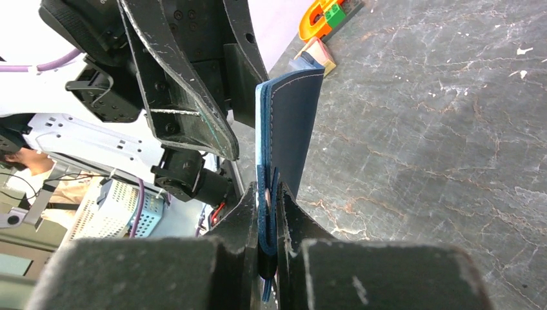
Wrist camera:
Seen from the camera, the spot at pixel (x=507, y=265) lies at a depth of 7.4 in.
Seen from the camera, the spot at pixel (x=97, y=134) lies at a depth of 17.5 in.
Seen from the camera, the spot at pixel (x=327, y=37) lies at a depth of 20.8 in.
Seen from the camera, the spot at pixel (x=250, y=124) lies at a depth of 8.3 in.
Seen from the camera, the spot at pixel (x=113, y=205) lies at a depth of 30.2 in.
Seen from the camera, the spot at pixel (x=530, y=291) lies at a depth of 6.9 in.
